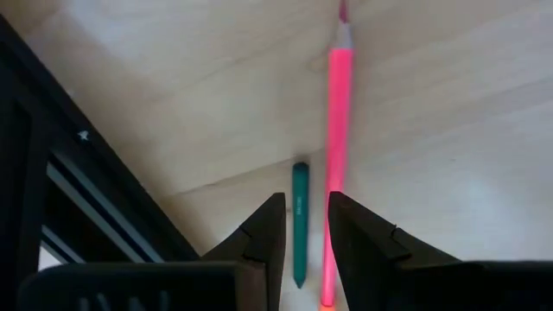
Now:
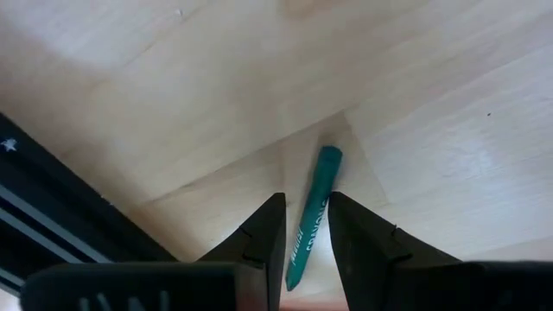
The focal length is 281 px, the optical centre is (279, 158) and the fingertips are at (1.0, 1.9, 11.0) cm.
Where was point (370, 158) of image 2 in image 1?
[359, 179]
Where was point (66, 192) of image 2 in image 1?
[115, 177]
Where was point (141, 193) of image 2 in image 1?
[172, 186]
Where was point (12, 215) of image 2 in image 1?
[78, 192]
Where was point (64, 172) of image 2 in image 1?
[116, 161]
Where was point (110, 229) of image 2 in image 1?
[143, 212]
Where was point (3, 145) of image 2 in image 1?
[79, 135]
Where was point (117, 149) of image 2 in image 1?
[161, 148]
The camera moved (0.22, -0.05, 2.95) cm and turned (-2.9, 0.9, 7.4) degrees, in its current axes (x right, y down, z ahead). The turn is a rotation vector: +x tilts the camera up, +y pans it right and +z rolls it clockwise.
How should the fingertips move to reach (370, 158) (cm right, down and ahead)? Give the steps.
Match in image 1: (359, 179)
Lens distortion: small
Corrected for the turn = (359, 179) rotated by (2.9, -0.9, -7.4) degrees = (355, 155)
Shift in x = 355 - 370 = -15 px
Pixels from centre = 355 - 279 = 76 px
Depth = (focal length * move right - pixels from centre * move ahead) / shift = (281 * 0.22 - 76 * 2.95) / (-15) = (61.82 - 224.2) / (-15) = -162.38 / (-15) = 10.8 cm
Right of the camera = (x - centre x) * depth / focal length = (370 - 279) * 10.8 / 281 = 3.5 cm
Down from the camera = (y - centre y) * depth / focal length = (158 - 158) * 10.8 / 281 = 0.0 cm
From the fingertips = (right, down, depth) - fingertips = (3.5, 0.0, 10.8) - (1.0, 1.9, 11.0) = (2.5, -1.9, -0.2) cm
Between the fingers? no
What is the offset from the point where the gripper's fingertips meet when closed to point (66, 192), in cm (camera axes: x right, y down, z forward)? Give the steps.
Match in image 1: (115, 177)
Lens distortion: small
Corrected for the turn = (115, 177) rotated by (2.9, -0.9, -7.4) degrees = (113, 184)
Shift in x = 113 - 66 = 47 px
Pixels from centre = 113 - 279 = -166 px
Depth = (focal length * move right - pixels from centre * move ahead) / shift = (281 * 0.22 - (-166) * 2.95) / 47 = (61.82 - (-489.7)) / 47 = 551.52 / 47 = 11.7 cm
Right of the camera = (x - centre x) * depth / focal length = (66 - 279) * 11.7 / 281 = -8.9 cm
Down from the camera = (y - centre y) * depth / focal length = (192 - 158) * 11.7 / 281 = 1.4 cm
From the fingertips = (right, down, depth) - fingertips = (-8.9, 1.4, 11.7) - (1.0, 1.9, 11.0) = (-9.9, -0.5, 0.7) cm
Between the fingers? no
